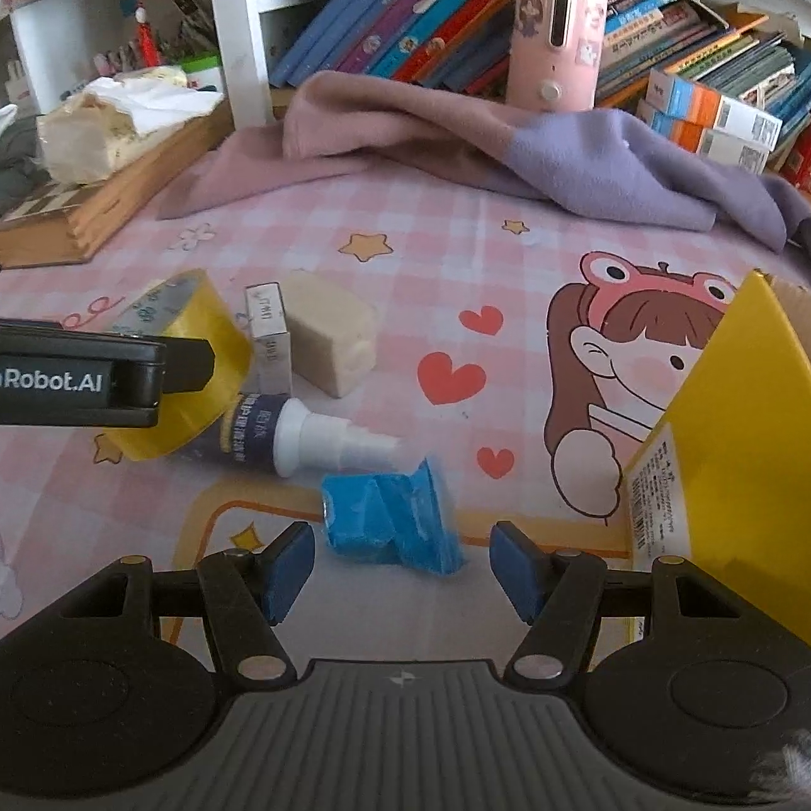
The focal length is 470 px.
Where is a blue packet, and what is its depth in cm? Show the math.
Position in the image: (389, 526)
Edges: (325, 535), (451, 515)
Apparent size = sqrt((451 - 325)**2 + (535 - 515)**2) = 128 px
Real size ~ 4.8 cm
Depth = focal length * real size / apparent size = 470 * 4.8 / 128 = 17.6 cm
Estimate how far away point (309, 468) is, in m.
0.203
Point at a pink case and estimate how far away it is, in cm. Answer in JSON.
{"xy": [553, 50], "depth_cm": 29.4}
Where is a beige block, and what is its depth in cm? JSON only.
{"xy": [333, 340], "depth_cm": 19.7}
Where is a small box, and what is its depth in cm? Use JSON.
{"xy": [269, 340], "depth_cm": 18.0}
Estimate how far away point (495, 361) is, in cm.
24.0
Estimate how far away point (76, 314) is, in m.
0.275
